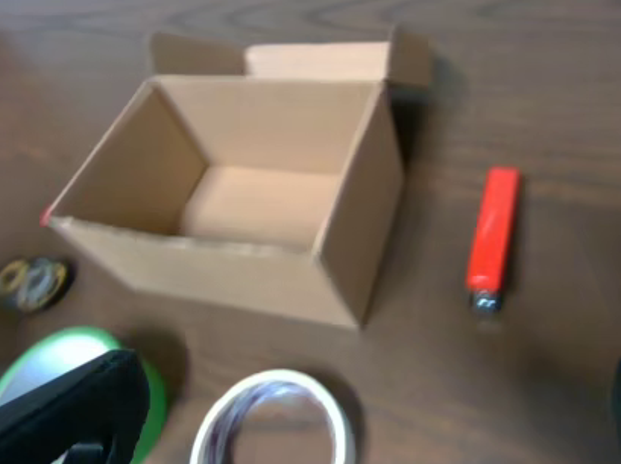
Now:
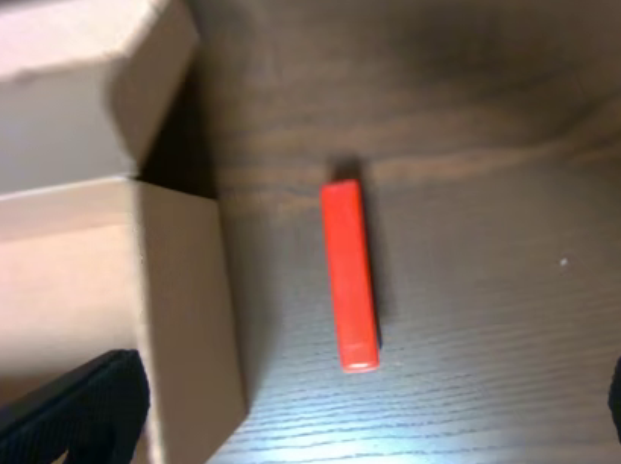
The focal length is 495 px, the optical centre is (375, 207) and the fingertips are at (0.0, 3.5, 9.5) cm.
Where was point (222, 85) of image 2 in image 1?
[435, 116]
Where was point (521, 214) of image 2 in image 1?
out of view
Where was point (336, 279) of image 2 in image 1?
[482, 225]
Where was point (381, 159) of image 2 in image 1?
[540, 179]
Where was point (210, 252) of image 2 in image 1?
[390, 191]
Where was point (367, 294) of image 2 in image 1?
[503, 248]
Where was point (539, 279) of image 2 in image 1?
out of view
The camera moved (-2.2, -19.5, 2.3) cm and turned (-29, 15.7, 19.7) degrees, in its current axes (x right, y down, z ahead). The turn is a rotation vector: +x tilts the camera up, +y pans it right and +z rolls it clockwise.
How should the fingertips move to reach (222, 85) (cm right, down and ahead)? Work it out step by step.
Match in image 1: (435, 116)
Lens distortion: small
Without the rotation = (435, 116) rotated by (29, -15.7, -19.7) degrees = (198, -194)
Shift in y = -194 - 85 = -279 px
Pixels from centre = -194 - 207 = -401 px
Depth = (focal length · move down - pixels from centre · move ahead) / shift = (495 · (-19.5) - (-401) · 2.3) / (-279) = (-9652.5 - (-922.3)) / (-279) = -8730.2 / (-279) = 31.3 cm
Right of the camera = (x - centre x) · depth / focal length = (222 - 375) · 31.3 / 495 = -9.7 cm
Down from the camera = (y - centre y) · depth / focal length = (85 - 207) · 31.3 / 495 = -7.7 cm
From the fingertips = (right, down, depth) - fingertips = (-9.7, -7.7, 31.3) - (0.0, 3.5, 9.5) = (-9.7, -11.2, 21.8) cm
Would closing now pinch that exact spot? no
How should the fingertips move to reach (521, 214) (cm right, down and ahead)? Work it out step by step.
Match in image 1: out of view, so can't triangulate
Depth ≈ 29.4 cm
Right of the camera = (x - centre x) · depth / focal length = (521 - 375) · 29.4 / 495 = 8.7 cm
Down from the camera = (y - centre y) · depth / focal length = (214 - 207) · 29.4 / 495 = 0.4 cm
From the fingertips = (right, down, depth) - fingertips = (8.7, 0.4, 29.4) - (0.0, 3.5, 9.5) = (8.7, -3.1, 19.9) cm
Would closing now pinch that exact spot? no
